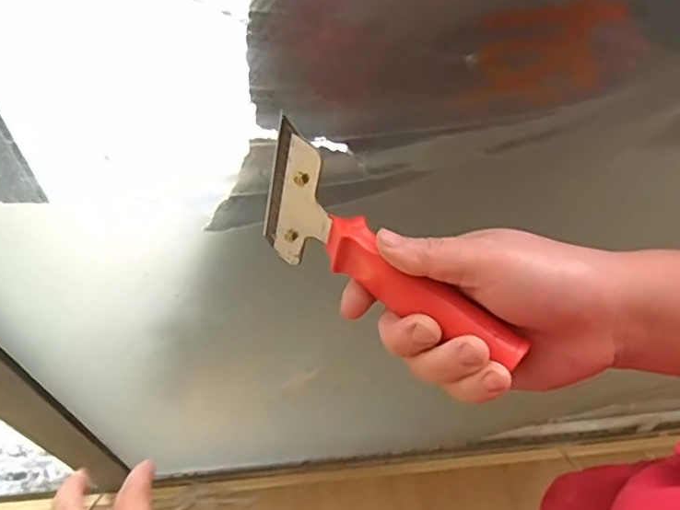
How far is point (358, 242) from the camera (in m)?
0.312
